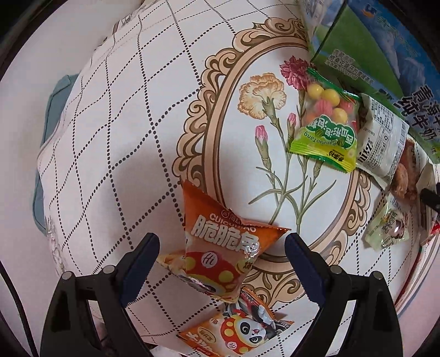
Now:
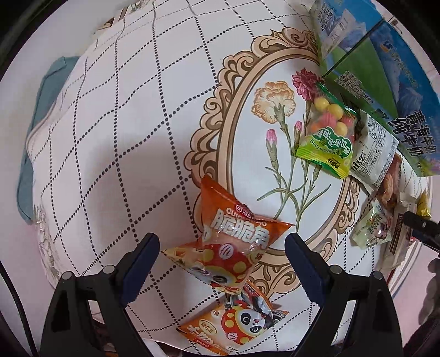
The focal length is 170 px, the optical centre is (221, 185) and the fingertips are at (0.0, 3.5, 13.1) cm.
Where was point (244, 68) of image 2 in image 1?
[227, 65]
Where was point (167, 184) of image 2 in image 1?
[157, 192]
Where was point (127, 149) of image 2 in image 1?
[119, 160]
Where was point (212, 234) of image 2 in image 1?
[194, 241]
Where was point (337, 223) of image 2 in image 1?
[346, 223]
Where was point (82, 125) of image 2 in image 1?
[80, 140]
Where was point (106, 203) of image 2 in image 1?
[103, 213]
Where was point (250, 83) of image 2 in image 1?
[233, 80]
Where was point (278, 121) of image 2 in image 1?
[267, 116]
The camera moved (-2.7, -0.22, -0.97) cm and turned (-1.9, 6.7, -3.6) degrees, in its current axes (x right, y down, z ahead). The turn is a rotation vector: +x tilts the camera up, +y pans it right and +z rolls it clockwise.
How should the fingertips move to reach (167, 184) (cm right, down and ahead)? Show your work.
Same point in image 1: (157, 192)
Lens distortion: small
Corrected for the turn = (157, 192) rotated by (1.9, -6.7, 3.6) degrees = (133, 182)
Disparity in x = 133 - 167 = -34 px
Pixels from centre = 133 - 221 = -88 px
Depth = (focal length * move right - pixels from centre * move ahead) / disparity = (170 * (-2.7) - (-88) * (-0.97)) / (-34) = (-459 - 85.36) / (-34) = -544.36 / (-34) = 16.0 cm
Right of the camera = (x - centre x) * depth / focal length = (167 - 221) * 16.0 / 170 = -5.1 cm
Down from the camera = (y - centre y) * depth / focal length = (184 - 185) * 16.0 / 170 = -0.1 cm
From the fingertips = (right, down, depth) - fingertips = (-5.1, -0.1, 16.0) - (0.0, 3.5, 13.1) = (-5.1, -3.6, 2.9) cm
If I closed now, would that point be between the fingertips? no
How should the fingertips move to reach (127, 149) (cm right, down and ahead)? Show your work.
Same point in image 1: (119, 160)
Lens distortion: too large to triangulate
Depth by eye ~ 14.8 cm
Right of the camera ~ -9.4 cm
Down from the camera ~ -3.6 cm
From the fingertips = (right, down, depth) - fingertips = (-9.4, -3.6, 14.8) - (0.0, 3.5, 13.1) = (-9.4, -7.1, 1.7) cm
If I closed now, would that point be between the fingertips? no
